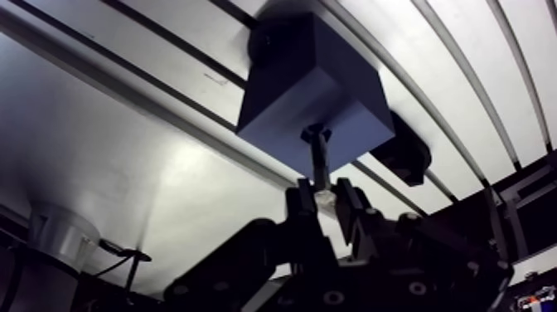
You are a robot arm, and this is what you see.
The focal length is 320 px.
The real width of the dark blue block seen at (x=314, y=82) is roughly 10.9 centimeters.
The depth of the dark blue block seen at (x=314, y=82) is 16.8 centimeters.
